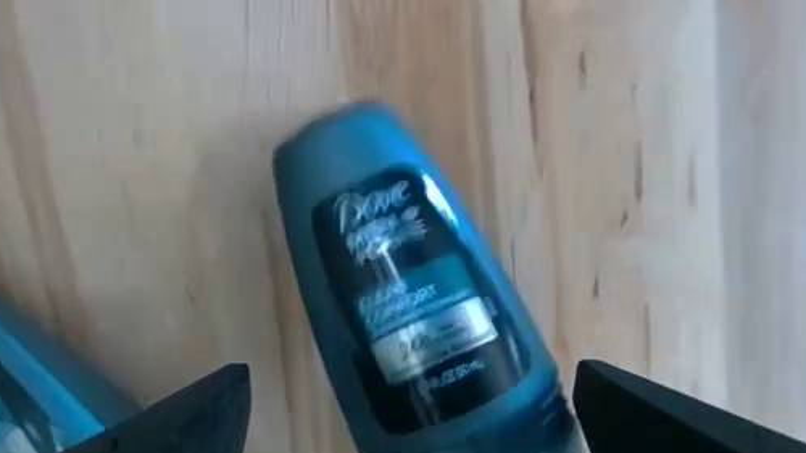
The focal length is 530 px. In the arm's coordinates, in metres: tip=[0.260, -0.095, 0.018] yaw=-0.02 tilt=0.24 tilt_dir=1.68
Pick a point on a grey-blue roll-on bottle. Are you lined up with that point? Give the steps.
Grey-blue roll-on bottle: at (439, 365)
Going straight down, the gripper lands at: (424, 380)
Offset right in the image ≈ 0.002 m
Offset up in the image ≈ 0.007 m
Image right, in the arm's axes = (cos(yaw), sin(yaw)) = (cos(-0.02), sin(-0.02)) = (1.000, -0.020)
Image up, in the arm's axes = (-sin(yaw), cos(yaw)) = (0.020, 1.000)
Move = offset right * image right + offset up * image up = 0.002 * (1.000, -0.020) + 0.007 * (0.020, 1.000) = (0.002, 0.007) m
Goal = tip + move = (0.260, -0.095) + (0.002, 0.007) = (0.262, -0.088) m
Length of the move = sqrt(0.002^2 + 0.007^2) = 0.007 m
Lined up (within 0.02 m)? 0.007 < 0.02, so yes
